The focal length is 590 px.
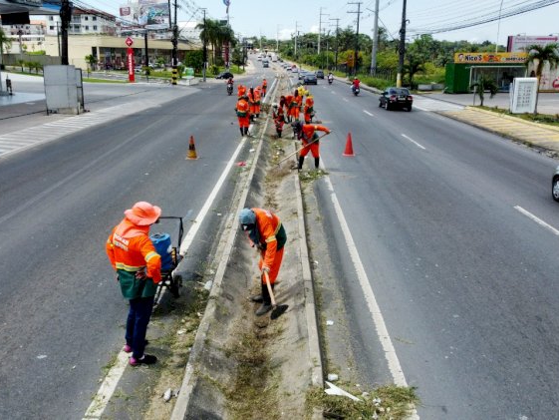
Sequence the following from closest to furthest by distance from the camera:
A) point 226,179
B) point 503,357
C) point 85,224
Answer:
point 503,357 < point 85,224 < point 226,179

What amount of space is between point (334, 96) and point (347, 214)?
1435 inches

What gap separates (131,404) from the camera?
5319 mm

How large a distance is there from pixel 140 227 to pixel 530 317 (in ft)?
15.9

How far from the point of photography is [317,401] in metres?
5.22

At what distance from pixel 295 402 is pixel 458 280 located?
393cm

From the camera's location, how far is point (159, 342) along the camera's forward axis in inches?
256

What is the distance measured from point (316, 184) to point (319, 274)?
6.40 m

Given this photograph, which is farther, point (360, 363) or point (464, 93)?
point (464, 93)

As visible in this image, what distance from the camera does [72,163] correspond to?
55.7 feet

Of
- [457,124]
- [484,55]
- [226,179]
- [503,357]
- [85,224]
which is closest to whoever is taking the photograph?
[503,357]

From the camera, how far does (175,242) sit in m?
9.83

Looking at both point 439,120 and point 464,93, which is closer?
point 439,120

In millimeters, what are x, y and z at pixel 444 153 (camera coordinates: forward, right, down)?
(19978, 5556, -1911)

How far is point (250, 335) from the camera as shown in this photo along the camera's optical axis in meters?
7.02

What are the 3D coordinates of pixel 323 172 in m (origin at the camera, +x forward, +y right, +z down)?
(16.12, 1.19, -1.04)

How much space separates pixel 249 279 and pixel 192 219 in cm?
274

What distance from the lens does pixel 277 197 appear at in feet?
45.5

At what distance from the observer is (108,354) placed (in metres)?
6.19

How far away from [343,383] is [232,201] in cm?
746

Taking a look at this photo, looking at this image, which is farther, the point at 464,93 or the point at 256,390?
the point at 464,93

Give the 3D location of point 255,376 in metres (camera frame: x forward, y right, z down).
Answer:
(6.10, -0.25, 1.73)

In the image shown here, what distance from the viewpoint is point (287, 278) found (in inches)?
338
